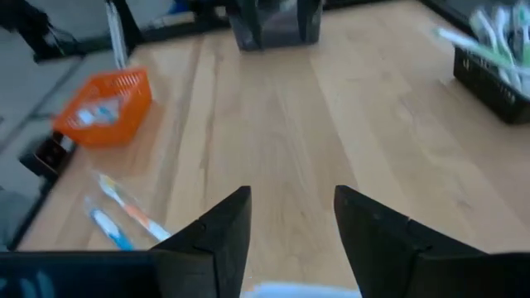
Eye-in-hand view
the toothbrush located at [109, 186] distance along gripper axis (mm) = 234
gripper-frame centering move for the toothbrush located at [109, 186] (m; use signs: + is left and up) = (0.231, -0.123)
